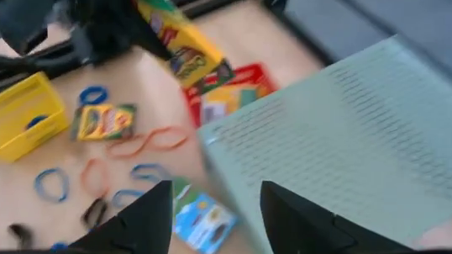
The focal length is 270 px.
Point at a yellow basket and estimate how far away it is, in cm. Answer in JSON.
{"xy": [9, 104], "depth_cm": 51.5}
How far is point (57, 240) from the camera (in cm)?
42.3
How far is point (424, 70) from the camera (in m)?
0.356
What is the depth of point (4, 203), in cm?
45.7
